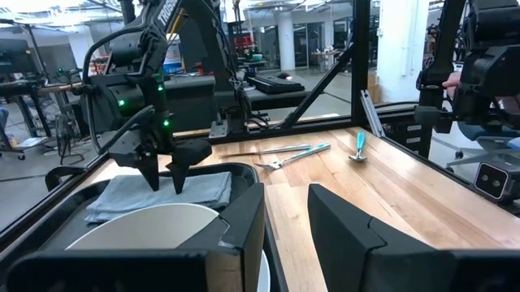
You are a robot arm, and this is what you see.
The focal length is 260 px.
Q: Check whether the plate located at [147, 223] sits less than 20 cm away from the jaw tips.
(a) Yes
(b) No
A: b
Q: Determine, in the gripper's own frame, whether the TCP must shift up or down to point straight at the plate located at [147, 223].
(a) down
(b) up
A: a
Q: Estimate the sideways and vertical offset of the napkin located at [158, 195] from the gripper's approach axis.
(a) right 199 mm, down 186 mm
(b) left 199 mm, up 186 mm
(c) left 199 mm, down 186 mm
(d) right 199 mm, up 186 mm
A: c
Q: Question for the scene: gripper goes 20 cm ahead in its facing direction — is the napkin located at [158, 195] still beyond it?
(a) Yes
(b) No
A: a
